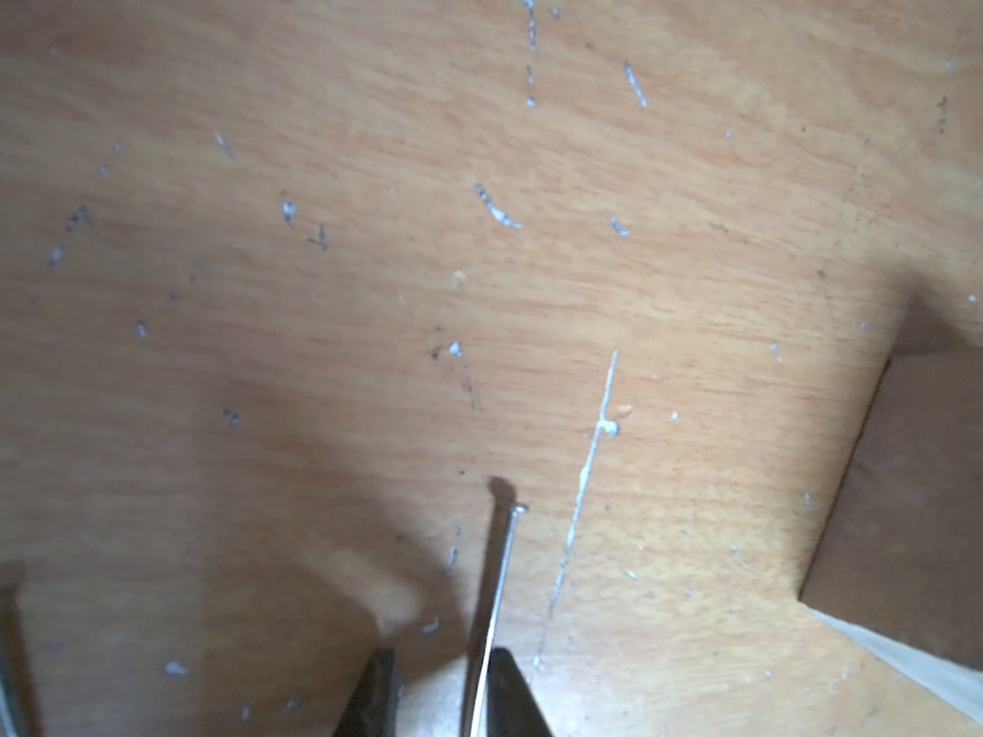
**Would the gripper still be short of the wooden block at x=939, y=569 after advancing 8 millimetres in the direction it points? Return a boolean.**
true

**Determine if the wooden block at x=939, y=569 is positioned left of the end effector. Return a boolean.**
false

